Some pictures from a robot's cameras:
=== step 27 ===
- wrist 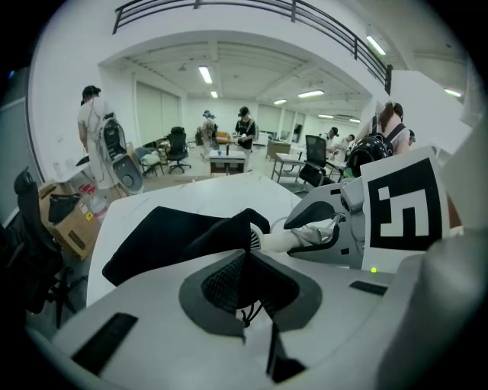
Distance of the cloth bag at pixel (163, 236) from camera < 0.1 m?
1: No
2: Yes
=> 1
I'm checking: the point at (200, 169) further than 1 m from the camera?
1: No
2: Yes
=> 2
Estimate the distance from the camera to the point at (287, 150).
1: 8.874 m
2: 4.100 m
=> 2
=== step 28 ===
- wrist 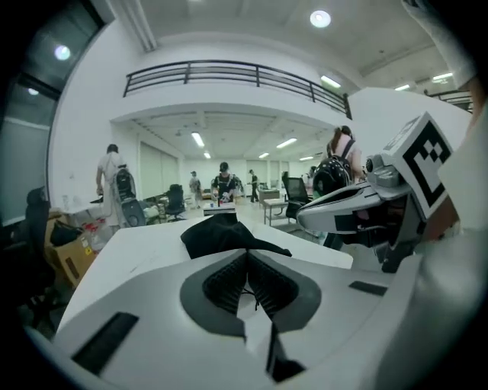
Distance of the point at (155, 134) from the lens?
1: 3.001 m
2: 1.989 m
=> 1
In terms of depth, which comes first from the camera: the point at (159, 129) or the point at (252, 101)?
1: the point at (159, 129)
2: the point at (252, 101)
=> 2
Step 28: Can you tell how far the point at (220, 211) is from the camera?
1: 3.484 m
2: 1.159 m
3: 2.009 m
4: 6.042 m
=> 3
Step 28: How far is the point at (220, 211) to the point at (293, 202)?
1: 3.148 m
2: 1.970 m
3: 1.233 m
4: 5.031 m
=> 3
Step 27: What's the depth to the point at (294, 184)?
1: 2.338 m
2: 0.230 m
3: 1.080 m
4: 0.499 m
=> 1
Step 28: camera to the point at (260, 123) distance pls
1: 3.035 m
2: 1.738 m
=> 1
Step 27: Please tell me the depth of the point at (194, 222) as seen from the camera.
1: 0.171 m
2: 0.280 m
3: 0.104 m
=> 2
